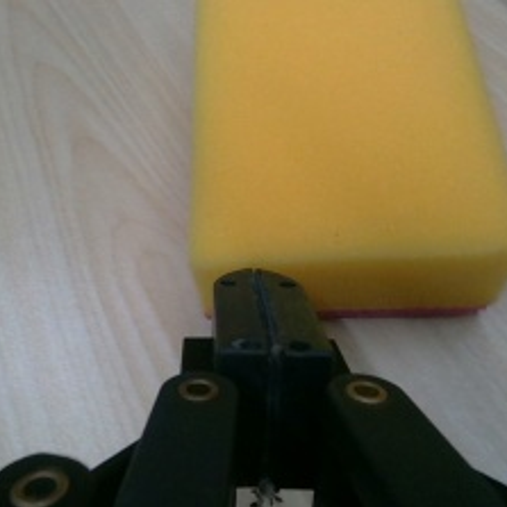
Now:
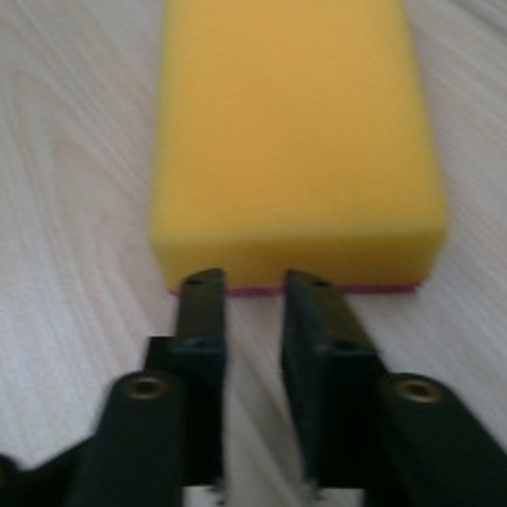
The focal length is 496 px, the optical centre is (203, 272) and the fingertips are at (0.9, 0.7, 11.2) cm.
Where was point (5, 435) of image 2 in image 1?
[7, 448]
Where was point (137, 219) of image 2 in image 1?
[158, 223]
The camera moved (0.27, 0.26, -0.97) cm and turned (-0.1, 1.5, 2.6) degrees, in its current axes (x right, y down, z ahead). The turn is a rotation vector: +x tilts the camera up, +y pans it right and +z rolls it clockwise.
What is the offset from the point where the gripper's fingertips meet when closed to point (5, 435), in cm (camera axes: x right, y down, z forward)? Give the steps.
Same point in image 1: (7, 448)
Lens distortion: small
Without the rotation = (7, 448) rotated by (0.1, -1.5, -2.6) degrees = (0, 458)
Parallax in y = 458 - 435 = 23 px
Pixels from centre = 458 - 272 = 186 px
Depth = (focal length * move down - pixels from centre * move ahead) / parallax = (496 * 0.26 - 186 * (-0.97)) / 23 = (128.96 - (-180.42)) / 23 = 309.38 / 23 = 13.5 cm
Right of the camera = (x - centre x) * depth / focal length = (5 - 203) * 13.5 / 496 = -5.4 cm
Down from the camera = (y - centre y) * depth / focal length = (435 - 272) * 13.5 / 496 = 4.4 cm
From the fingertips = (right, down, depth) - fingertips = (-5.4, 4.4, 13.5) - (0.9, 0.7, 11.2) = (-6.3, 3.7, 2.3) cm
Would the fingertips close on that exact spot? no
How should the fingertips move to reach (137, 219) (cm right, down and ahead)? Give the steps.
Same point in image 1: (158, 223)
Lens distortion: small
Without the rotation = (158, 223) rotated by (0.1, -1.5, -2.6) degrees = (143, 224)
Parallax in x = 143 - 137 = 6 px, too small to triangulate
Estimated depth: about 15.6 cm
Right of the camera = (x - centre x) * depth / focal length = (137 - 203) * 15.6 / 496 = -2.1 cm
Down from the camera = (y - centre y) * depth / focal length = (219 - 272) * 15.6 / 496 = -1.7 cm
From the fingertips = (right, down, depth) - fingertips = (-2.1, -1.7, 15.6) - (0.9, 0.7, 11.2) = (-3.0, -2.4, 4.4) cm
Would the fingertips close on that exact spot? no
